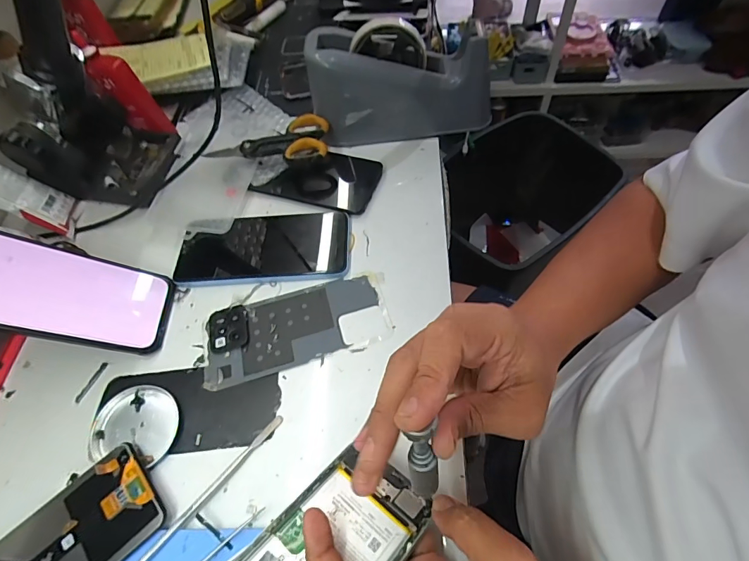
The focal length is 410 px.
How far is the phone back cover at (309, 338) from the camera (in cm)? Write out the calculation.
Edge pixels: (206, 353), (384, 303)
True span ≈ 16.6 cm
Span in pixels = √((384 − 206)² + (353 − 303)²) = 185 px
Distance = focal length × true span / span in pixels = 410 × 16.6 / 185 = 36.8 cm
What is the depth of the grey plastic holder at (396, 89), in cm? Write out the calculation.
Edge pixels: (309, 87), (489, 78)
True span ≈ 20.3 cm
Span in pixels = √((489 − 309)² + (87 − 78)²) = 180 px
Distance = focal length × true span / span in pixels = 410 × 20.3 / 180 = 46.2 cm
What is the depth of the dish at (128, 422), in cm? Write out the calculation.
Edge pixels: (91, 426), (179, 426)
True span ≈ 6.9 cm
Span in pixels = 179 − 91 = 88 px
Distance = focal length × true span / span in pixels = 410 × 6.9 / 88 = 32.1 cm
